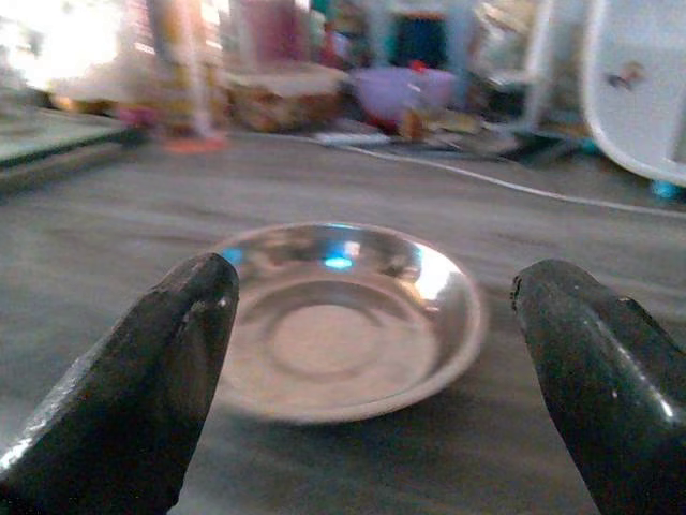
Camera distance of the surface at (51,181)? Answer in a sentence.
It's roughly 396 mm from the lens.
Compute the depth of the surface at (205,97) in camera coordinates. Tell me briefly.
479 mm, roughly.
please estimate depth for the surface at (428,215)
Tell me briefly.
Roughly 329 mm from the viewpoint.
